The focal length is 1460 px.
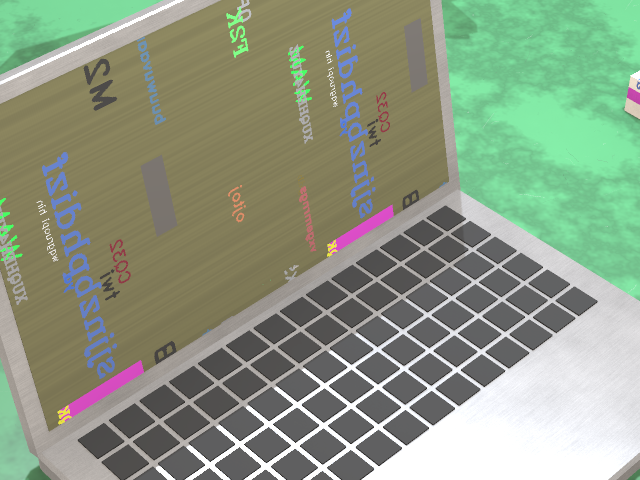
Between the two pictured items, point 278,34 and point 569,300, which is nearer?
point 278,34

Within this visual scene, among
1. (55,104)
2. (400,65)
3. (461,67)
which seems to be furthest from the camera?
(461,67)

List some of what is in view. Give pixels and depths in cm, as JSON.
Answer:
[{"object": "laptop", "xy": [287, 264], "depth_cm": 77.7}]

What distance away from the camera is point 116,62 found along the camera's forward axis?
659mm

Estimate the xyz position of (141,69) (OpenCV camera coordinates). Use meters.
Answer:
(-0.082, -0.078, 0.670)

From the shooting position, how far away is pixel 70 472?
69.1cm

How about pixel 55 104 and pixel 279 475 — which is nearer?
pixel 55 104

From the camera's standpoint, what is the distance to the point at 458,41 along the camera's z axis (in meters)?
1.00

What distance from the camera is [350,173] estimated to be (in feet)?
2.59

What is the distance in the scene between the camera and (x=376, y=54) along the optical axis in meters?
0.77

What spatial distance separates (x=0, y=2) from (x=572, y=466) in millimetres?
555

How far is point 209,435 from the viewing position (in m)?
0.71

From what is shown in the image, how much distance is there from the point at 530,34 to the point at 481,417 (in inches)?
14.72

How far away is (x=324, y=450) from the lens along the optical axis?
0.70 meters

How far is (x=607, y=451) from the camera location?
70.5 centimetres

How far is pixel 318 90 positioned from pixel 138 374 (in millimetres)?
172

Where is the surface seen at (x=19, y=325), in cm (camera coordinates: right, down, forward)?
(-13.7, 3.9, 66.7)

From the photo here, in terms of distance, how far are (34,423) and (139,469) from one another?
0.178 ft
